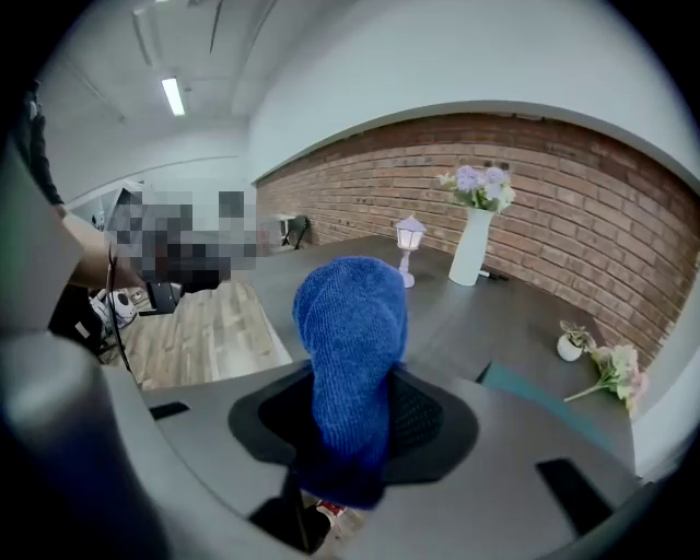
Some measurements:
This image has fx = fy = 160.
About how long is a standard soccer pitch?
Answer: A standard soccer pitch is about 105 metres long.
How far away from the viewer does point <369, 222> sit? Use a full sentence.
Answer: From the lens, point <369, 222> is about 110.0cm away.
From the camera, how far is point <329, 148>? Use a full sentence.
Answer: In this image, the depth of point <329, 148> is roughly 116.5cm.
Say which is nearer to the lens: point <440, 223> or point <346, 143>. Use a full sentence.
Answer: The nearer to the camera, of point <440, 223> and point <346, 143>, is point <440, 223>.
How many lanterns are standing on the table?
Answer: There is one lantern on the table.
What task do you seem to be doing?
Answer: Handling a blue cloth
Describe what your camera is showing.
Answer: A blue cloth is held at the gripper over a dark table with a vase of flowers, a small lantern, a little potted plant and a loose flower stem, beside a brick wall.
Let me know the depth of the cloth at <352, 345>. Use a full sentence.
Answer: The distance between the lens and the cloth at <352, 345> is 8.6cm.
